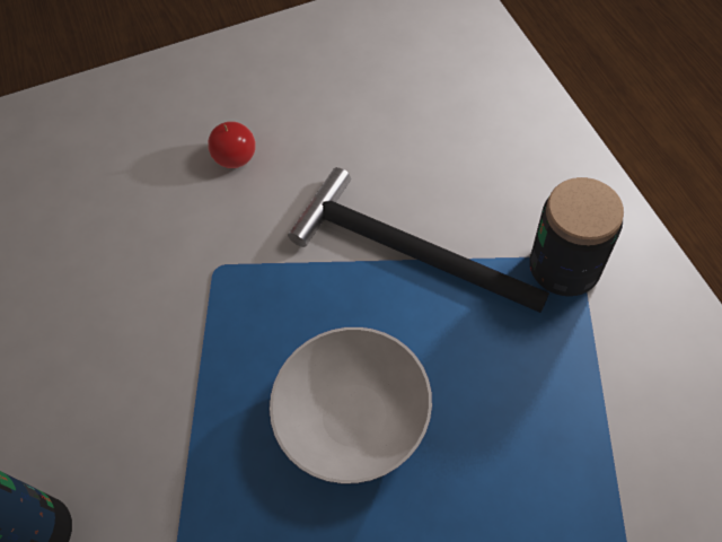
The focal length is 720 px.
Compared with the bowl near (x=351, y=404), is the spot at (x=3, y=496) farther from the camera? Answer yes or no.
no
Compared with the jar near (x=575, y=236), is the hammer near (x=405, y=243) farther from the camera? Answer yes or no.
yes
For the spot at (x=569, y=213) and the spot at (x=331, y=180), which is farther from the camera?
spot at (x=331, y=180)
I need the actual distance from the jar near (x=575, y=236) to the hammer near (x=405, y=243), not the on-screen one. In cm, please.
21.0
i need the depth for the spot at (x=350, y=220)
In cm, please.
87.0
